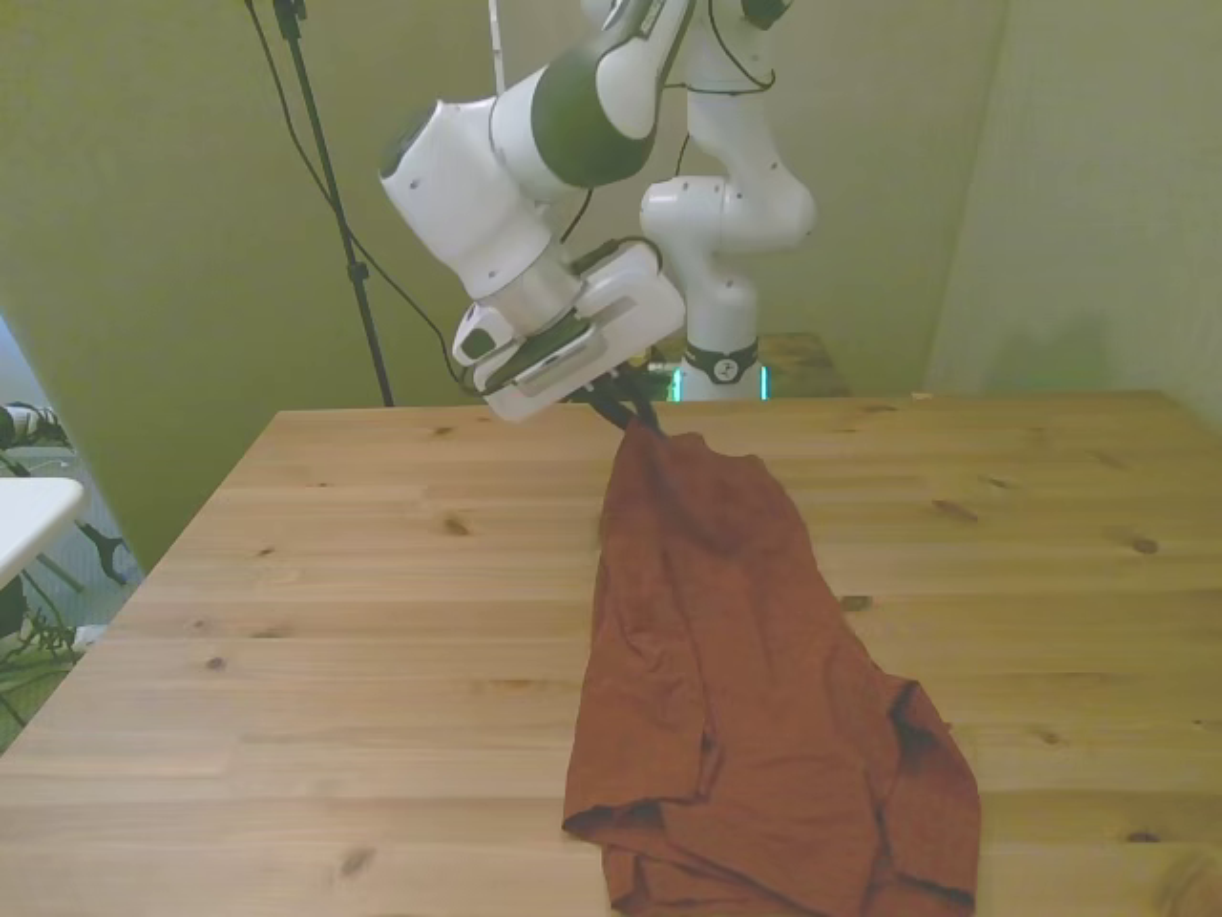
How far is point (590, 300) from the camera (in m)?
0.64
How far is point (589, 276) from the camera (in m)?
0.64
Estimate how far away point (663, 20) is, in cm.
60.4
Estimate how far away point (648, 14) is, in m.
0.59
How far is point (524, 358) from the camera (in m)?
0.68
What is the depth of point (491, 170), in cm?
57.4
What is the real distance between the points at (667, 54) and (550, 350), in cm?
25.6
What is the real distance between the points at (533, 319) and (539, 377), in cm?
7.7
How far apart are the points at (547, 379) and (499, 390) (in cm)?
4.6
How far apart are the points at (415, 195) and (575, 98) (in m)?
0.14
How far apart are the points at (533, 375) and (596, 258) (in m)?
0.12
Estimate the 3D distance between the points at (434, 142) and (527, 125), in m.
0.07
